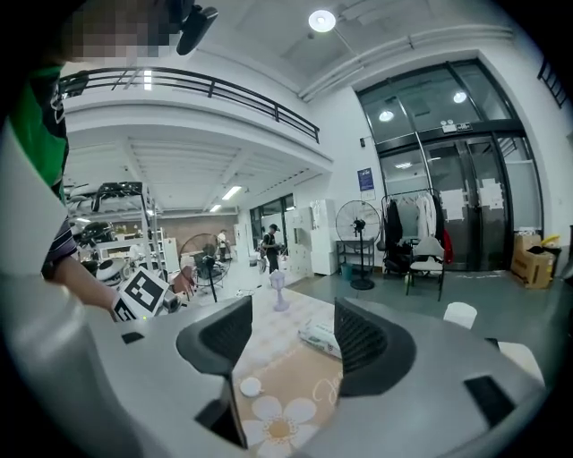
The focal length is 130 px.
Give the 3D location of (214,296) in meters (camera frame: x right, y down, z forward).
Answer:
(-1.102, 0.937, 1.723)

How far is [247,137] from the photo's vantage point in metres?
1.617

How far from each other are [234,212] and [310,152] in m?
4.196

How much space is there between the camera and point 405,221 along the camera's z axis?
7.301 ft

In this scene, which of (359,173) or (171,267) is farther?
(171,267)

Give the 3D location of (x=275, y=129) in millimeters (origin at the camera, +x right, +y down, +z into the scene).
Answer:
(-228, -1619, 1814)

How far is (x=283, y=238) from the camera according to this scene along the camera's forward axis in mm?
5070

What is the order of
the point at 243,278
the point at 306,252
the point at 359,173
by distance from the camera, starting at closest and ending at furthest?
the point at 359,173 → the point at 306,252 → the point at 243,278

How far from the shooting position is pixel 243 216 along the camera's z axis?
16.941 feet

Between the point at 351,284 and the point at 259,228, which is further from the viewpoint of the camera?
the point at 259,228

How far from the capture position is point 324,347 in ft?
1.059

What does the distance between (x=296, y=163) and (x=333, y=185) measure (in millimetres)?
1100

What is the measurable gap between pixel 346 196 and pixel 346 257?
1.401 m

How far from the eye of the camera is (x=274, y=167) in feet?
10.535

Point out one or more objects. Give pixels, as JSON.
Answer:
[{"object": "tape measure", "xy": [251, 385]}]

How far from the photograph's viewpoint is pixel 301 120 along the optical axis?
273.3 centimetres

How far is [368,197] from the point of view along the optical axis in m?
2.526

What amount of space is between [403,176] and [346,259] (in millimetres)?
2205
